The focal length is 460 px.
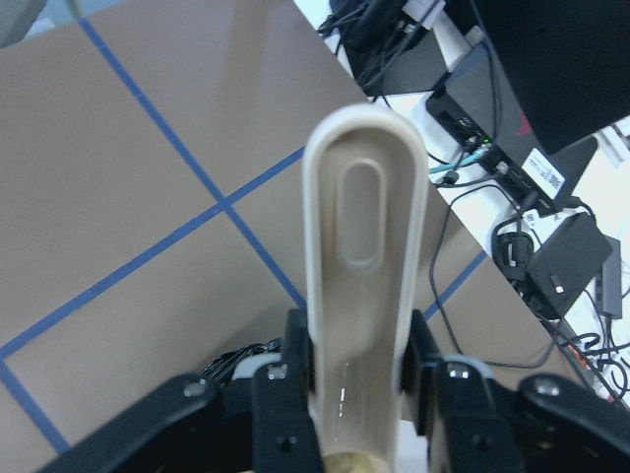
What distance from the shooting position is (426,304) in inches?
21.10

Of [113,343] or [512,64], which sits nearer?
[113,343]

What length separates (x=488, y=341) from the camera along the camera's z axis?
553mm

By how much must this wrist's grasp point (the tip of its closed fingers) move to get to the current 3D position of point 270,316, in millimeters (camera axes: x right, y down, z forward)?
(-65, 44, 304)

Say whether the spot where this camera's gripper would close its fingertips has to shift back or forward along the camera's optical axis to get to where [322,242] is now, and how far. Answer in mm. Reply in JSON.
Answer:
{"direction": "back", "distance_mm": 18}

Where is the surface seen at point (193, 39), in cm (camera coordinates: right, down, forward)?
(-14.4, -21.5, 50.9)

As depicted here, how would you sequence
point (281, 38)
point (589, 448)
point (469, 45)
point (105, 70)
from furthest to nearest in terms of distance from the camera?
point (469, 45), point (281, 38), point (105, 70), point (589, 448)

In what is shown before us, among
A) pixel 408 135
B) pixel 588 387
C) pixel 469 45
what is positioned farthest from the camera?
pixel 469 45

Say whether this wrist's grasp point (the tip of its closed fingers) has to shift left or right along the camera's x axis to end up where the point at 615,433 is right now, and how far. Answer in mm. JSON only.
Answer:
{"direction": "right", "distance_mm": 45}

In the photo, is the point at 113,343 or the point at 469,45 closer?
the point at 113,343

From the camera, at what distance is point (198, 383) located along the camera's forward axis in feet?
0.349

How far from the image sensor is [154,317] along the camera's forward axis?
0.424m

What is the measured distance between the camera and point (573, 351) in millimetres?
661

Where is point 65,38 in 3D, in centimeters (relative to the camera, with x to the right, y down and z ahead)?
(-25.8, -19.6, 46.0)

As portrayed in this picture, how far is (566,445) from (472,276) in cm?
48.7

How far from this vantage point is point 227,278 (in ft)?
1.503

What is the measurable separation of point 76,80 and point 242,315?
28.5 cm

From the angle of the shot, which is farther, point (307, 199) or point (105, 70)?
point (105, 70)

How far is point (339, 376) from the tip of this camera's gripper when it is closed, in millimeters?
14

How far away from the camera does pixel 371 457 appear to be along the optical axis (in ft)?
0.565

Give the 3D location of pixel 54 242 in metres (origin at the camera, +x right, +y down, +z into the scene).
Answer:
(-0.241, 0.008, 0.412)

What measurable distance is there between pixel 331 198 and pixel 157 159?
0.377m

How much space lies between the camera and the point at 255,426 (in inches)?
3.30

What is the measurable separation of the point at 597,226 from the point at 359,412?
73.9 centimetres

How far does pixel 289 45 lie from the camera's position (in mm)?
553

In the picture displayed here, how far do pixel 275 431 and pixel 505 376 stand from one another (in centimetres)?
53.8

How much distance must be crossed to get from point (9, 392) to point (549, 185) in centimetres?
77.3
